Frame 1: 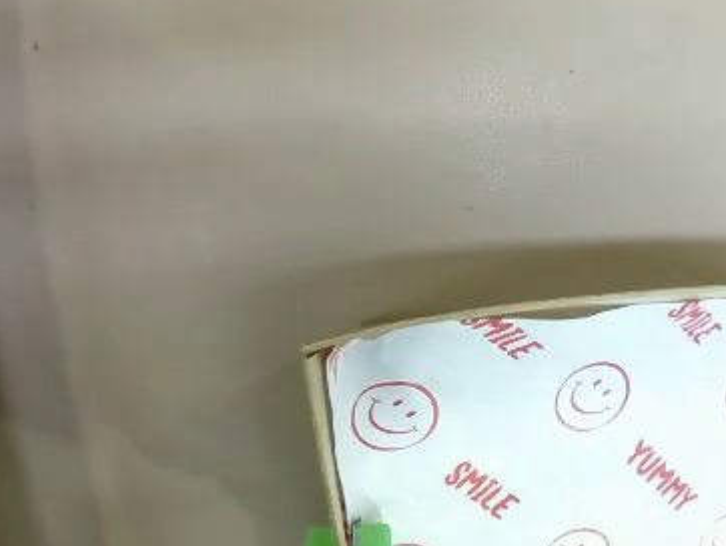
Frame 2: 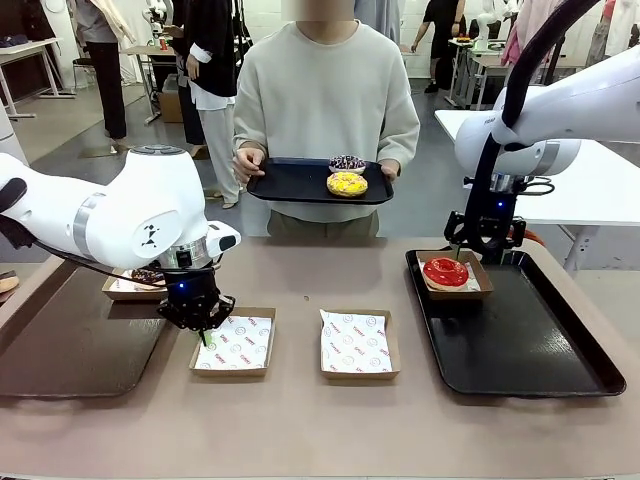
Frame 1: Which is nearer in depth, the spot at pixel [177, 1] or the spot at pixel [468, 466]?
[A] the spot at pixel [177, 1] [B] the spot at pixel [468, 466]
A
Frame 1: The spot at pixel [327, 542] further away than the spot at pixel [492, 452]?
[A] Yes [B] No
B
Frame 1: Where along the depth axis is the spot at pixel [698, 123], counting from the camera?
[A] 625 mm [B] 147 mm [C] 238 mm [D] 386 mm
B
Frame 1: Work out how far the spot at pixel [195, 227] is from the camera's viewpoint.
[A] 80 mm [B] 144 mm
B
